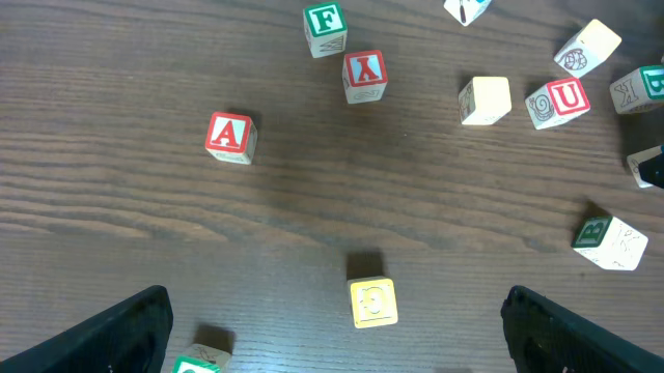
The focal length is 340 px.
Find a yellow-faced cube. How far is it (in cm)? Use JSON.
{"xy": [371, 290], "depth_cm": 23.2}
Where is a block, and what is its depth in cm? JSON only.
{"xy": [591, 46], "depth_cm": 28.1}
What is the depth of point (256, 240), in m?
0.27
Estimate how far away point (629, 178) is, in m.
0.29
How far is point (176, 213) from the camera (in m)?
0.27
